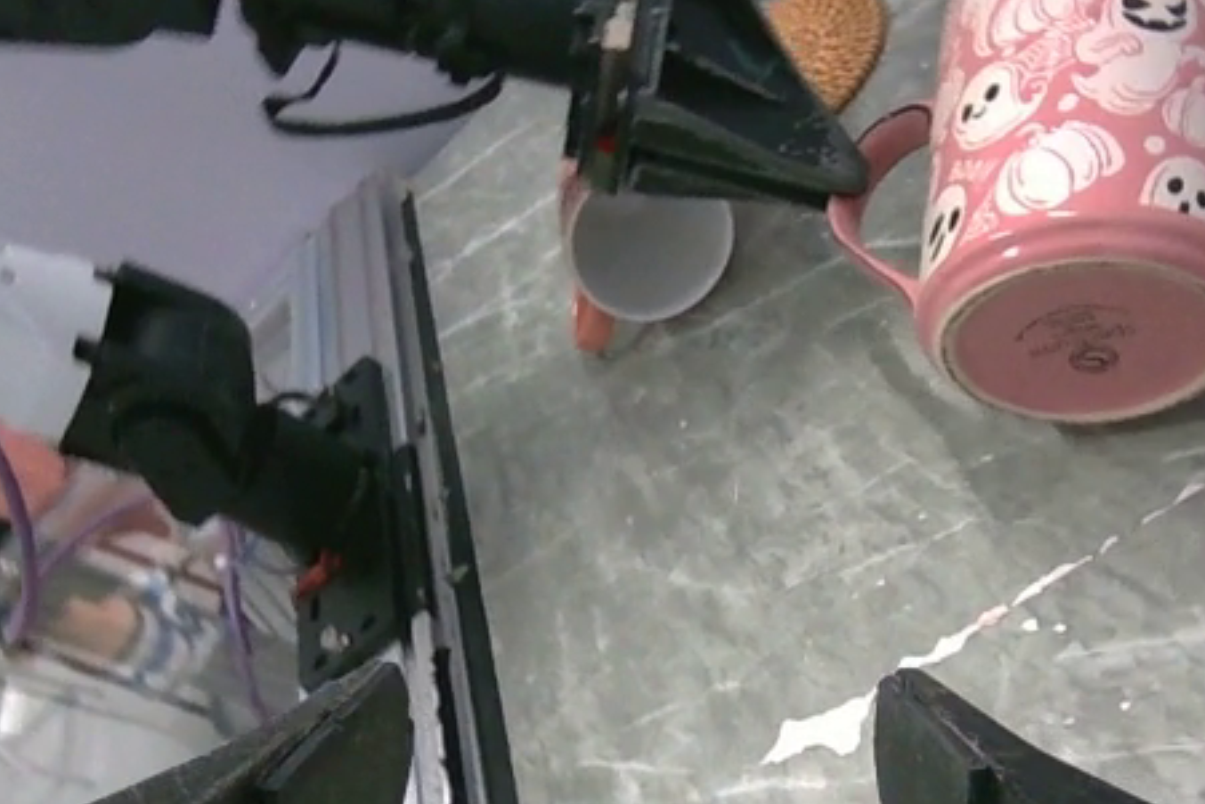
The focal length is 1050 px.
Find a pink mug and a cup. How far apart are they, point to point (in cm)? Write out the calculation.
Pink mug: at (1094, 284), depth: about 24.5 cm
Cup: at (647, 257), depth: about 42.8 cm
Difference across the image: about 12.5 cm
Depth difference = 42.8 - 24.5 = 18.3 cm
Distance = sqrt(difference across the image^2 + depth difference^2) = sqrt(12.5^2 + 18.3^2) = 22.2 cm
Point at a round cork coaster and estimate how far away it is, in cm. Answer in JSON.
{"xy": [832, 22], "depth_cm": 46.0}
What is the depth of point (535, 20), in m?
0.318
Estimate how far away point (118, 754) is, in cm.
62.0
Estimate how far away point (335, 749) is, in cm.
11.7
